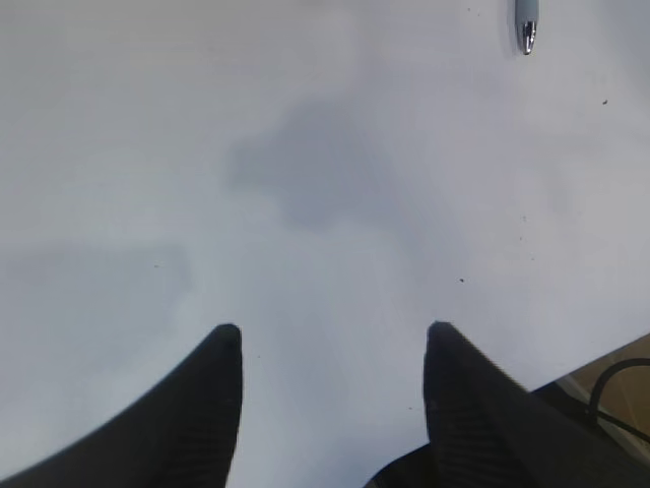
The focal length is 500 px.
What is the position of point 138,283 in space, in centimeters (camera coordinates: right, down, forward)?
(-8.4, 2.5, 22.5)

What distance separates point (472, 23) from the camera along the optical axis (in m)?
0.26

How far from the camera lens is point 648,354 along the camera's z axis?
0.870ft

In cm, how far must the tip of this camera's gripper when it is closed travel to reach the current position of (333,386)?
12.3

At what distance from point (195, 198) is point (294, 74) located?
0.251ft

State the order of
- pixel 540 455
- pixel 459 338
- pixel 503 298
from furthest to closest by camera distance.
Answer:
pixel 503 298 > pixel 459 338 > pixel 540 455

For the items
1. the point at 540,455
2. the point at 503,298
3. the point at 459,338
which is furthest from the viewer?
the point at 503,298

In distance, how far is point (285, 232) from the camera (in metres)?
0.24

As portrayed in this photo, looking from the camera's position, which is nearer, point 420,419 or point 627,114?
point 420,419

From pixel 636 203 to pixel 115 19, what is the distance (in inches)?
10.92

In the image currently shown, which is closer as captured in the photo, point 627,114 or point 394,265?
point 394,265

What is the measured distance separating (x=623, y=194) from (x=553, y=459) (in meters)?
0.24

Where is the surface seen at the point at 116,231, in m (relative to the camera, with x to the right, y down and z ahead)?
(-0.094, 0.002, 0.225)

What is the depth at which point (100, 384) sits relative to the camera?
8.64 inches

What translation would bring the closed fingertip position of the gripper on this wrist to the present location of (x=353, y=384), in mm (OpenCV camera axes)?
(11, 43, 117)

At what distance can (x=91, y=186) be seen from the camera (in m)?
0.23

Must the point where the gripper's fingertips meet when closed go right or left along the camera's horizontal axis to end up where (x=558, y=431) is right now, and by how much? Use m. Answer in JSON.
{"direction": "right", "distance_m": 0.032}

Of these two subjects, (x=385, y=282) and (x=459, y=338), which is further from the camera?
(x=385, y=282)

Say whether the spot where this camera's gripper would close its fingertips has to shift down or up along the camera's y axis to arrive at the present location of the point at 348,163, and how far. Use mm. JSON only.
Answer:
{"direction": "up", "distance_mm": 63}

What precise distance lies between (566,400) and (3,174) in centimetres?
28.8

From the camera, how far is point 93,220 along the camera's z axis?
0.736ft

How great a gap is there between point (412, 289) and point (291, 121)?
101 mm

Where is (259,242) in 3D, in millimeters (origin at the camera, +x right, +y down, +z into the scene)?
(-31, 7, 235)

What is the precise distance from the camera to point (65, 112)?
0.23 metres

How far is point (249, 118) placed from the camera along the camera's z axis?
0.24 m

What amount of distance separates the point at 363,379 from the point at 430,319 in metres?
0.04

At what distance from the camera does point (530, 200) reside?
259 mm
